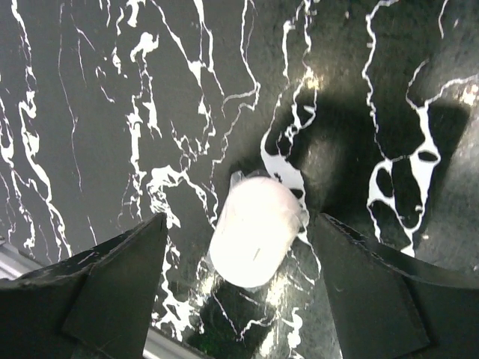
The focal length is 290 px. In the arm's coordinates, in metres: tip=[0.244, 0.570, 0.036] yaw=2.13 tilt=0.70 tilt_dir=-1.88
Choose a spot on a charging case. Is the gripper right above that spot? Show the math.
Charging case: at (254, 232)
Where the gripper would land: (238, 220)
Error right in the image ~ 0.007 m
Error up in the image ~ -0.006 m
Image right, in the arm's axes = (cos(yaw), sin(yaw)) = (cos(2.13), sin(2.13)) = (-0.531, 0.848)
Image up, in the arm's axes = (-sin(yaw), cos(yaw)) = (-0.848, -0.531)
Move = error right * image right + error up * image up = 0.007 * (-0.531, 0.848) + (-0.006) * (-0.848, -0.531) = (0.001, 0.009) m
Goal = tip + move = (0.244, 0.570) + (0.001, 0.009) = (0.245, 0.579) m
Distance to move = sqrt(0.001**2 + 0.009**2) = 0.009 m
Lined up (within 0.02 m)? 0.009 < 0.02, so yes
